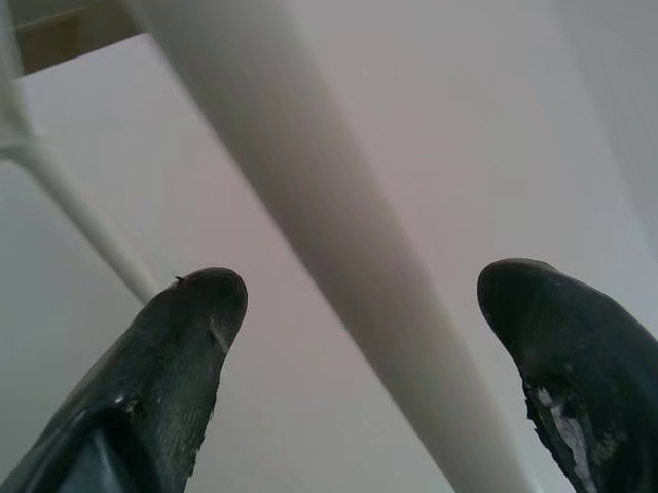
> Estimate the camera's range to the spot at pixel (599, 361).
6.1 centimeters.
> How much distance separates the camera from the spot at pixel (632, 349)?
6.0 centimeters.
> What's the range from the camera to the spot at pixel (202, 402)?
7.5 centimeters.
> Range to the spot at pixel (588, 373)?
6.2 centimeters.
